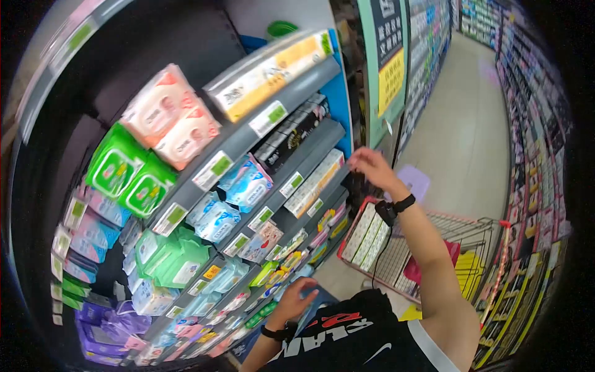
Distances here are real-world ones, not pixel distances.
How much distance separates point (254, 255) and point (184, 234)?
0.26 meters

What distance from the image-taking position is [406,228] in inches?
15.07

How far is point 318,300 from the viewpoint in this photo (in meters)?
1.24

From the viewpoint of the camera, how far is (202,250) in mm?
467

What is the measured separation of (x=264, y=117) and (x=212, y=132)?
107mm

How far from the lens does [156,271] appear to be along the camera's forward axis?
15.61 inches

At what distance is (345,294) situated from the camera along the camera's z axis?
1.21 m

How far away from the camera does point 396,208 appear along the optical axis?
40.7cm

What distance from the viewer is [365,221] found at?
0.86 meters

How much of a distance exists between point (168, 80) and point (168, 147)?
0.12 m

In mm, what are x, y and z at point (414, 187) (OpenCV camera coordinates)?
(811, 61, 1015)

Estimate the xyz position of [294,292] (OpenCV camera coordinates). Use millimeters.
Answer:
(18, 302, 434)

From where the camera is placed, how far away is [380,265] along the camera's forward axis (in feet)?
2.90

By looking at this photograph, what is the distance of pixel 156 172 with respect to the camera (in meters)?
0.29

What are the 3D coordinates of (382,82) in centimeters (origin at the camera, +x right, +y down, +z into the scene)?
(32.6, -32.5, 53.5)
